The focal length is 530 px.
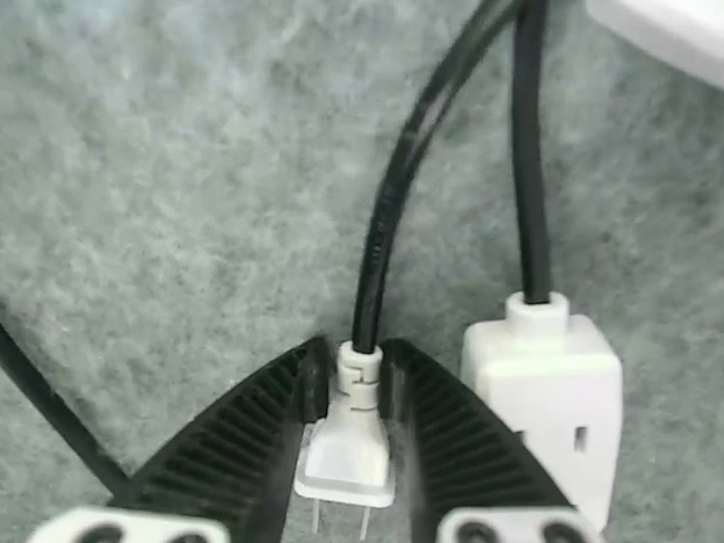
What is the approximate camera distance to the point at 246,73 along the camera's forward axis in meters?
0.107

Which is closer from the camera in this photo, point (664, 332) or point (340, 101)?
point (340, 101)

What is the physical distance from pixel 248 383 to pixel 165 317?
36mm

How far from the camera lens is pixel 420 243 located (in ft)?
0.405

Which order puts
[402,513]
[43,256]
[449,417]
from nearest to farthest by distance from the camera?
[449,417]
[43,256]
[402,513]

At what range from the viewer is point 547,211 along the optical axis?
120 mm

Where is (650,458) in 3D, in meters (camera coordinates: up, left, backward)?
(-0.053, -0.081, -0.151)

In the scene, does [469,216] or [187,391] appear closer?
[469,216]

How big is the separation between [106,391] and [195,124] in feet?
0.255

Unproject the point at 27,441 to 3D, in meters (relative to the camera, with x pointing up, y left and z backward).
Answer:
(-0.047, 0.093, -0.146)

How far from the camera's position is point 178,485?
84 millimetres

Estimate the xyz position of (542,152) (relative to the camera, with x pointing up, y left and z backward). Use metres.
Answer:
(0.026, -0.039, -0.115)

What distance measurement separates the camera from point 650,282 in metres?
0.128

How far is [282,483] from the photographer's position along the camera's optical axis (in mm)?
99

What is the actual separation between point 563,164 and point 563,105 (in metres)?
0.013

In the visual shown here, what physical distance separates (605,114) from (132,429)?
142mm

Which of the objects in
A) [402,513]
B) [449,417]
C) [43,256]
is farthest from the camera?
[402,513]

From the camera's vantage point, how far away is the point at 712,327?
13.3cm

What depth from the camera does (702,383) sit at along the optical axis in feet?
0.460

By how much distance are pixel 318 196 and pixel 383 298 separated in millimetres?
28

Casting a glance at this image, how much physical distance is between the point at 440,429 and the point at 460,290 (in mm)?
41

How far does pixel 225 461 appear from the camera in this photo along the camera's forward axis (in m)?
0.090
